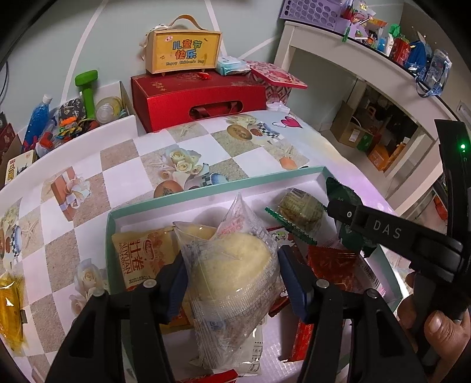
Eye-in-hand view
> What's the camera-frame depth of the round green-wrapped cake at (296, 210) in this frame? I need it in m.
0.191 metres
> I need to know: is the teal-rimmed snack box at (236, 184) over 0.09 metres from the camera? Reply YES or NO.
YES
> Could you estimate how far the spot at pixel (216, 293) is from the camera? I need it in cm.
8.7 centimetres
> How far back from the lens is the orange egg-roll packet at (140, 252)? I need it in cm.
13.1 centimetres
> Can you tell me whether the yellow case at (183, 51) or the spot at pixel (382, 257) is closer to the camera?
the spot at pixel (382, 257)
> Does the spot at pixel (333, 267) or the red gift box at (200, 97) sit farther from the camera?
the red gift box at (200, 97)
